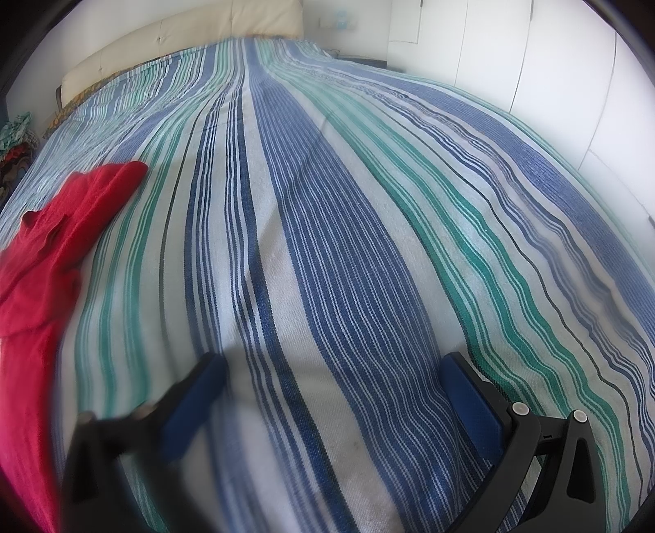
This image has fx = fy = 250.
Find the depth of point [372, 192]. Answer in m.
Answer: 0.142 m
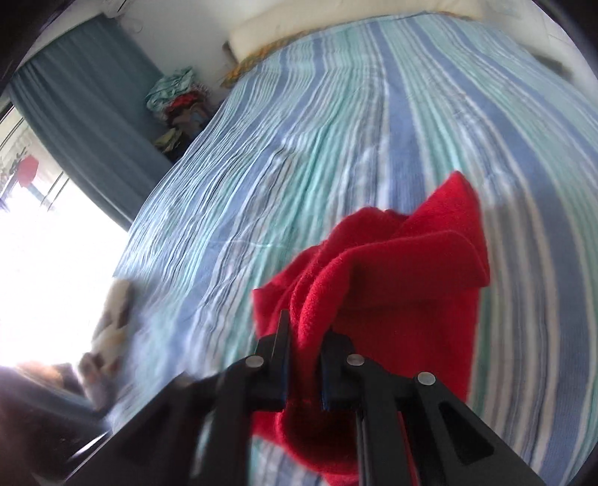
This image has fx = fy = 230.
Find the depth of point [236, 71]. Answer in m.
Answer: 1.149 m
